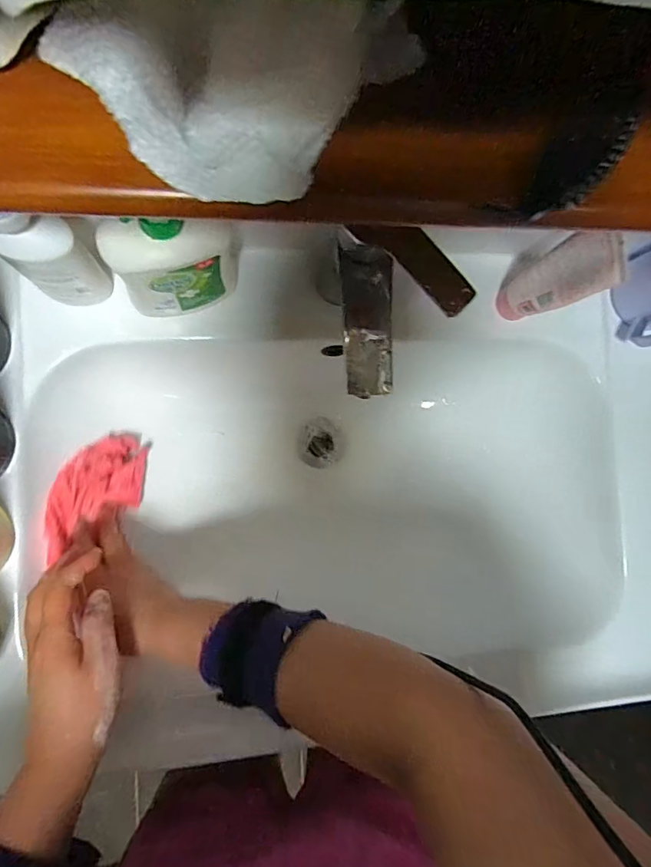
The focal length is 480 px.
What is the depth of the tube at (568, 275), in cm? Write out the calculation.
Endpoints: (496, 298), (624, 248)
Real span ≈ 12.6 cm
Span in the image = √((624 − 496)² + (298 − 248)²) = 137 px
Depth = focal length × real span / span in the image = 480 × 12.6 / 137 = 44.1 cm
